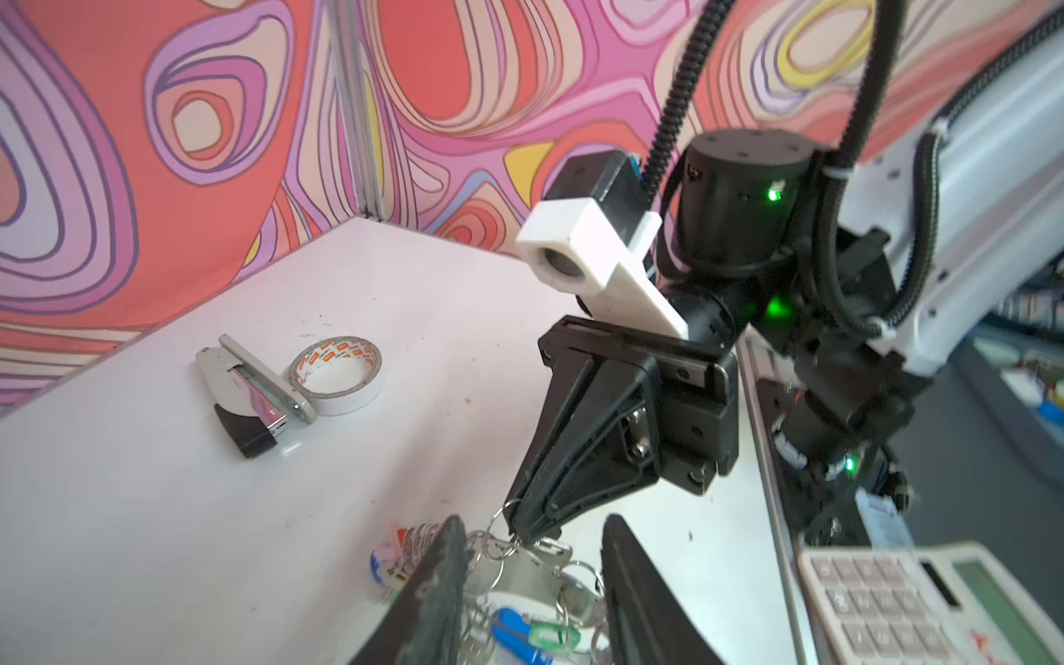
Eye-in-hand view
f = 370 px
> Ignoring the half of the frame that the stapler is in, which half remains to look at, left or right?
right
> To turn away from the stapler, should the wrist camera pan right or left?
right
